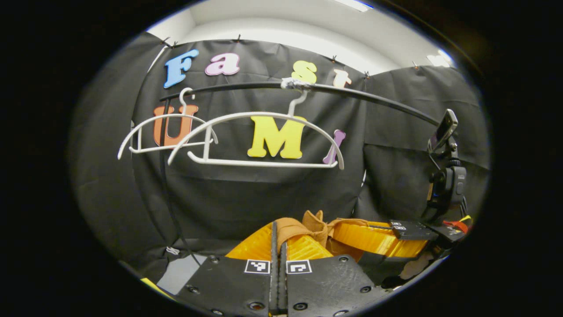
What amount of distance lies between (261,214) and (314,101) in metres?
0.898

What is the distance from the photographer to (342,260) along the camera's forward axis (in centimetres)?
6.0

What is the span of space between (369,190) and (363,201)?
0.345ft

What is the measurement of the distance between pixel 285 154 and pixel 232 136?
0.333 metres

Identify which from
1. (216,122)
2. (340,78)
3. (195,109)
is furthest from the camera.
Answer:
(340,78)

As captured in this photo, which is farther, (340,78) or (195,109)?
(340,78)

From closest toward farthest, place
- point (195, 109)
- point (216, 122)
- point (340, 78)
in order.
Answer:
point (216, 122)
point (195, 109)
point (340, 78)

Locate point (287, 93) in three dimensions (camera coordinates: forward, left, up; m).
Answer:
(0.789, -0.037, 0.482)

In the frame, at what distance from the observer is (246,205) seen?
0.786m

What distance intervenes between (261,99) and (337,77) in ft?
2.055

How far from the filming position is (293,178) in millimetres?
855

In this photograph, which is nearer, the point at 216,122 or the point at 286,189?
the point at 216,122

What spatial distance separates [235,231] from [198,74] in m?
1.179

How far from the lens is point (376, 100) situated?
7.94 inches

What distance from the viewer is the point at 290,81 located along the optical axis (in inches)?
8.79

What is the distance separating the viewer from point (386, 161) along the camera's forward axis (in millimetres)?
749

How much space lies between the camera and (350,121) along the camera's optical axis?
0.897 m

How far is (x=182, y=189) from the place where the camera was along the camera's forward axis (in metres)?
0.652

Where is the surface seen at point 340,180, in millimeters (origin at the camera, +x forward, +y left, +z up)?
(927, -416, -157)

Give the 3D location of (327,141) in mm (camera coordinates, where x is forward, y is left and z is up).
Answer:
(898, -305, 143)

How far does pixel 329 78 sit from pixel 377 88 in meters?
0.460

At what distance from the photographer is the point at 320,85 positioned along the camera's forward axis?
0.220 metres
